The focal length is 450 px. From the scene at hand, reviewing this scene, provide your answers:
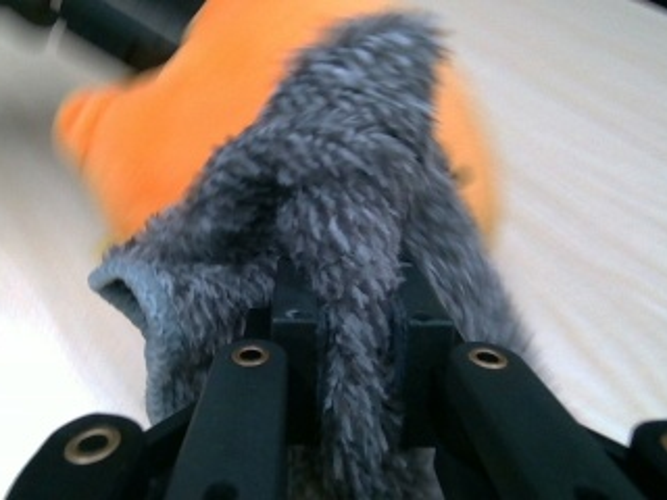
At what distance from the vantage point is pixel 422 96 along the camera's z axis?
0.085 m

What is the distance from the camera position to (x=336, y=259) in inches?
3.13

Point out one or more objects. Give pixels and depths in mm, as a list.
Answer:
- grey cover [347, 313]: 77 mm

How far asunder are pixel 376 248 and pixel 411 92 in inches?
1.18

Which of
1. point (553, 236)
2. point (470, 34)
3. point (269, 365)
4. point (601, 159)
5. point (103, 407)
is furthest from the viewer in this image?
point (470, 34)

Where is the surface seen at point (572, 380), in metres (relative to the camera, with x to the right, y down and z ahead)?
(0.093, 0.051, 0.185)

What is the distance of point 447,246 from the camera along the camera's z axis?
0.096m

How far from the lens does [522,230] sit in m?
0.230

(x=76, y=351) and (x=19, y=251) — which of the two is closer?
(x=76, y=351)

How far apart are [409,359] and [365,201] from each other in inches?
1.10

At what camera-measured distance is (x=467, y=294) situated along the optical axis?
0.318ft

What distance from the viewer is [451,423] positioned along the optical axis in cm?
6.8

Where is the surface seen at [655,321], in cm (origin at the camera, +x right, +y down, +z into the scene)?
(14.0, 3.1, 20.8)

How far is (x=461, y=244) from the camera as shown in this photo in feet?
0.317

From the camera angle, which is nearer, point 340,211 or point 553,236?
point 340,211

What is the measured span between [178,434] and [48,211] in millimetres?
172

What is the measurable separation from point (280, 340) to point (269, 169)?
31 mm

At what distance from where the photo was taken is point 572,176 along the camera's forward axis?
0.852 feet
